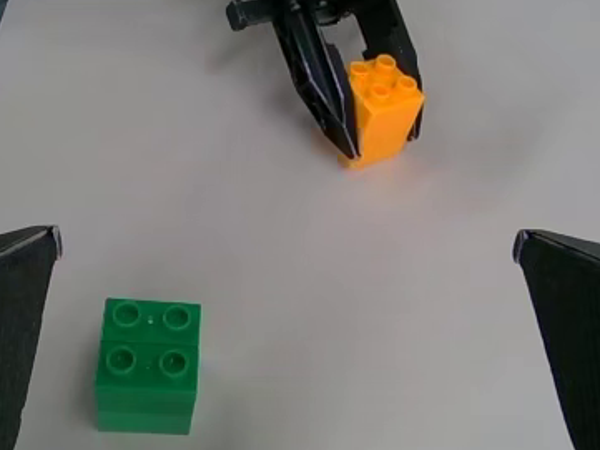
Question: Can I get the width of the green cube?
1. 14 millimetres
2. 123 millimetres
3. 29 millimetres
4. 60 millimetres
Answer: 3. 29 millimetres

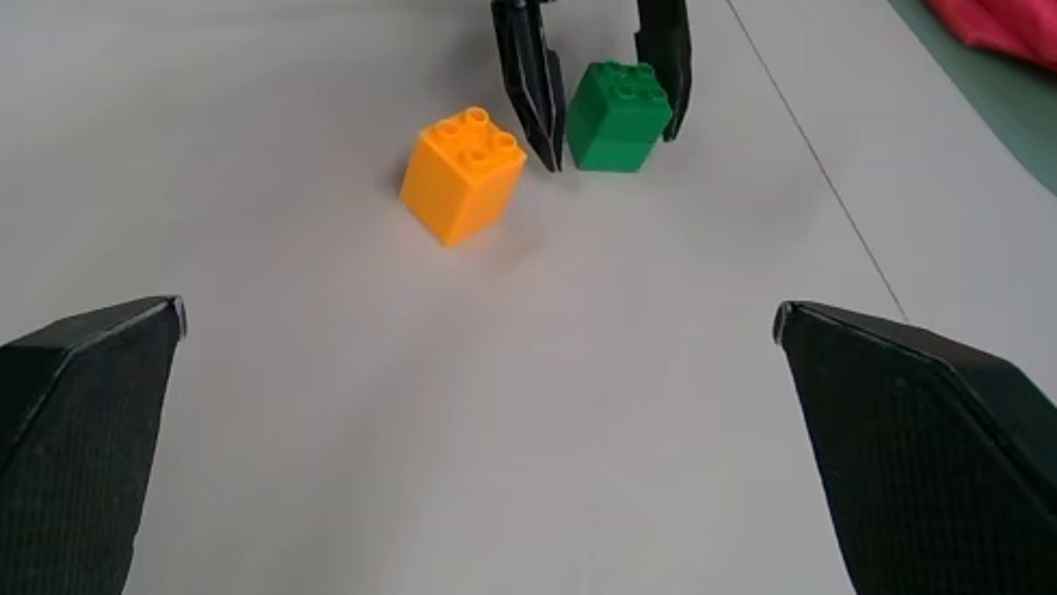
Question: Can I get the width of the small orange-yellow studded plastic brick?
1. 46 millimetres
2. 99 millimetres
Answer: 1. 46 millimetres

